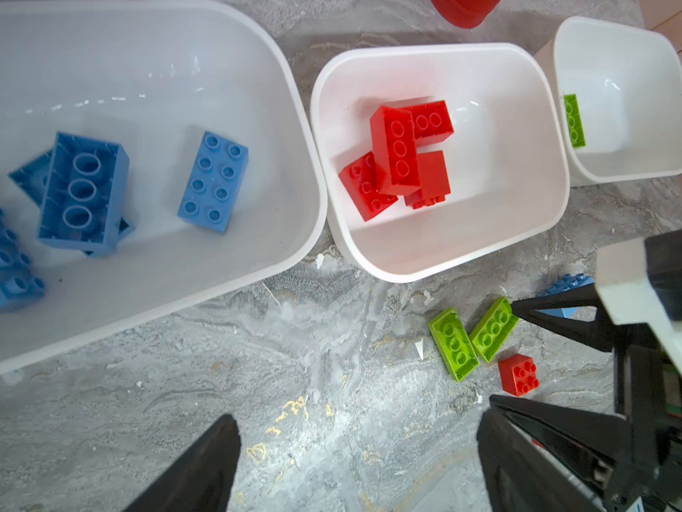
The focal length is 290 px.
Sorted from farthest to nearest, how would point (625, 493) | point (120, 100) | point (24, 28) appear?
point (120, 100), point (24, 28), point (625, 493)

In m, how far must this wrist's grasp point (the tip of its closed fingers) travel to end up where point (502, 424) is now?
0.044

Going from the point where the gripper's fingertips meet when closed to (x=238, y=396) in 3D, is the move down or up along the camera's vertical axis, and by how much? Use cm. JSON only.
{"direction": "down", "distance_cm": 5.2}

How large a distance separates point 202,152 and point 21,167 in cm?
10.3

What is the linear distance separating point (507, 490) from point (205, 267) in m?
0.219

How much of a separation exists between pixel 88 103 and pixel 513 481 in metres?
0.303

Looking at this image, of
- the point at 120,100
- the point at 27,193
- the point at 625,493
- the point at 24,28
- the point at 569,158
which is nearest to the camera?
the point at 625,493

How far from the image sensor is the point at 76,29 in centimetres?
17.2

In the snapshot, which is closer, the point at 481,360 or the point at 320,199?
the point at 320,199

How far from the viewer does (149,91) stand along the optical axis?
8.70 inches

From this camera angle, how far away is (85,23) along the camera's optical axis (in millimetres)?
171

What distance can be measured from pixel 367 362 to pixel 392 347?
2.8 cm

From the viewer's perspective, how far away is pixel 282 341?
9.59 inches

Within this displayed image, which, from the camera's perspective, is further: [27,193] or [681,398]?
[27,193]

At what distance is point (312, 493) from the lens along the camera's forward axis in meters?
0.242

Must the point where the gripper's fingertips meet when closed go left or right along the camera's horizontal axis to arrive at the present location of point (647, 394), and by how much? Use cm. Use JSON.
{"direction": "right", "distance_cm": 17.1}

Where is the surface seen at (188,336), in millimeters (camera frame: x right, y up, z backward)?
(-115, -58, -225)

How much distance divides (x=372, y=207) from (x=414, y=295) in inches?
3.79

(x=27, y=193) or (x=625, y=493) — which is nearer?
(x=625, y=493)

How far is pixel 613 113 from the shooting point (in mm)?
384

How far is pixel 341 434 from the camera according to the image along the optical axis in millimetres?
252

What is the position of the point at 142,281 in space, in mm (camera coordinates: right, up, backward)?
(-142, -18, -215)

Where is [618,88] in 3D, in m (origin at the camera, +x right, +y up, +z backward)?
(0.391, 0.221, -0.383)

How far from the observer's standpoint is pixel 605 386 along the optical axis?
1.163ft

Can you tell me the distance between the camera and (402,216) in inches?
11.06

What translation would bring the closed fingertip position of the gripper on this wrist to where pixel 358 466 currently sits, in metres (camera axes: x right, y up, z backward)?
(0.010, -0.126, -0.161)

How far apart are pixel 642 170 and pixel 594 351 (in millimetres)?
235
